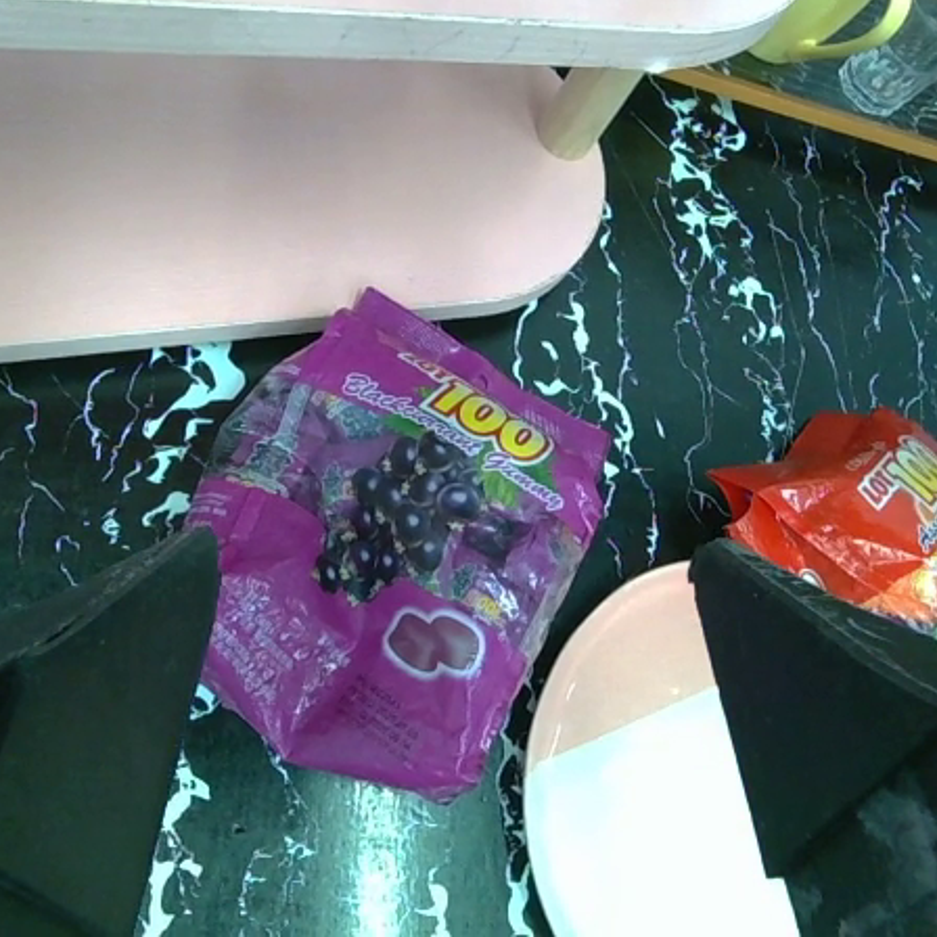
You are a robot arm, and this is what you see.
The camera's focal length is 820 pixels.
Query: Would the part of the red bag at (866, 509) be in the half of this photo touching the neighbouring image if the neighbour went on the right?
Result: Yes
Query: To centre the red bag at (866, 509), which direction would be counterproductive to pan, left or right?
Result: Left
